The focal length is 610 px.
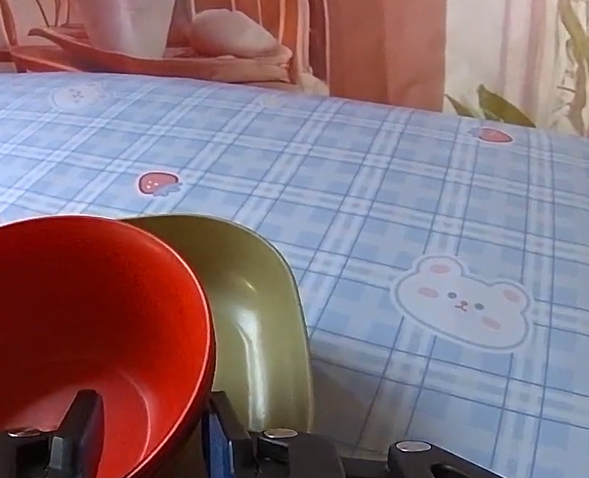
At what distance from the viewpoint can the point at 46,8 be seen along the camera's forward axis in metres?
0.637

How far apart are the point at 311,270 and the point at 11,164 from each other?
0.237 meters

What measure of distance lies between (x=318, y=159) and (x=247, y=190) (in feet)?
0.180

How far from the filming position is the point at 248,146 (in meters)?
0.396

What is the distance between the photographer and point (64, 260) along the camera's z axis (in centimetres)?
19.2

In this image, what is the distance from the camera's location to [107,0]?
1.954 feet

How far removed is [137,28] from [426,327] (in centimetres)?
47.8

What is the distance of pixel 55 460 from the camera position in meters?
0.086

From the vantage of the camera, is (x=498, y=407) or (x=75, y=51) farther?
(x=75, y=51)

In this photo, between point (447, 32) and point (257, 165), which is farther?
point (447, 32)

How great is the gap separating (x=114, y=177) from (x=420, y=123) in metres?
0.214

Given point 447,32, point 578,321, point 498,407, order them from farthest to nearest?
point 447,32 → point 578,321 → point 498,407

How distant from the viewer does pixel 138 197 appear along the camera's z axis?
0.351m

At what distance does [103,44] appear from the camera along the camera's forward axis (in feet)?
2.073

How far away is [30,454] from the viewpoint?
8.5 centimetres

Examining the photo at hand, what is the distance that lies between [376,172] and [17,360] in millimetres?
242

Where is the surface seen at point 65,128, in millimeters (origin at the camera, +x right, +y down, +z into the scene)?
(-170, -86, 432)

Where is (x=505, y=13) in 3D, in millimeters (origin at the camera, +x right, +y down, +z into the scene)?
(183, -184, 464)

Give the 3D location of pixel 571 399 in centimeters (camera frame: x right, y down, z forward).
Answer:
(11.8, 6.3, 23.0)

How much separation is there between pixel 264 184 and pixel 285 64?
25.9cm

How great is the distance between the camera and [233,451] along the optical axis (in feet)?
0.314

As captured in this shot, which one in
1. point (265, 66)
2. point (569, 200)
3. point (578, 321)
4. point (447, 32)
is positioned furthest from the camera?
point (265, 66)
